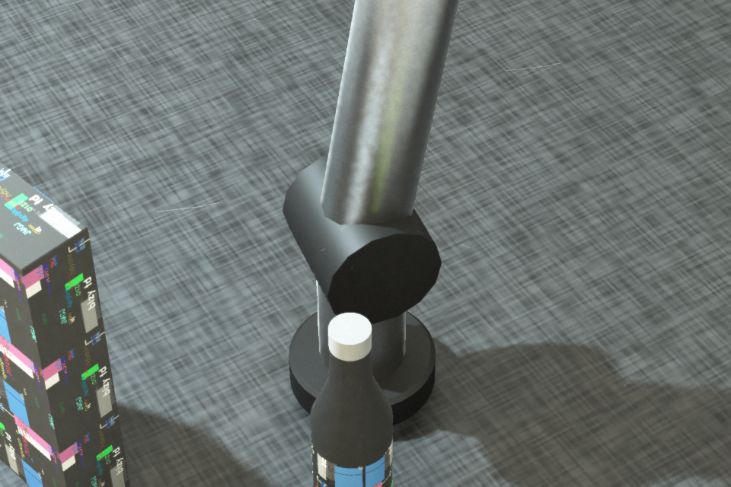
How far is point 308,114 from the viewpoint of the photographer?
1.733 m

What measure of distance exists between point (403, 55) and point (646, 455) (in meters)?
0.421

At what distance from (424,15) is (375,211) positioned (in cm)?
17.6

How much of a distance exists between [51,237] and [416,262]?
28.9cm

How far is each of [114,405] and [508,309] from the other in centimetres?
38.2

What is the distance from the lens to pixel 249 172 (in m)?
1.674

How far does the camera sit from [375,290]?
52.92 inches

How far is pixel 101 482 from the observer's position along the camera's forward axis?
4.530ft

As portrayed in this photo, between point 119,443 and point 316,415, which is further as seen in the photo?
point 119,443

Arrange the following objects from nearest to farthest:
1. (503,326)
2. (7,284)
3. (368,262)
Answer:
(7,284)
(368,262)
(503,326)

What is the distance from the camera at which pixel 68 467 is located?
133.7cm

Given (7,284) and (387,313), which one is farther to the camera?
(387,313)

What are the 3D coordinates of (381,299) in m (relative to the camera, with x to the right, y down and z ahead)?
(0.013, 0.043, 1.354)

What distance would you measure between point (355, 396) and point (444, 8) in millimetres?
278

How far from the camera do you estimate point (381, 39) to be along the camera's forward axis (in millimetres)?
1213

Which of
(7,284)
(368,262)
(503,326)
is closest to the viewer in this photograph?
(7,284)

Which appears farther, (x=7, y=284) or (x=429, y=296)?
(x=429, y=296)

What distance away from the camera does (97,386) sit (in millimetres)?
1312

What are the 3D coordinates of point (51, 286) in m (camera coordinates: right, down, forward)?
(-0.216, 0.030, 1.213)

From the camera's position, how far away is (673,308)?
154.6 centimetres

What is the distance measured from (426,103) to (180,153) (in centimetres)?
49.0

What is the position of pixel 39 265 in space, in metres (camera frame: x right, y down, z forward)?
(-0.220, 0.015, 1.192)

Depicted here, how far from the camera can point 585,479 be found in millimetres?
1414
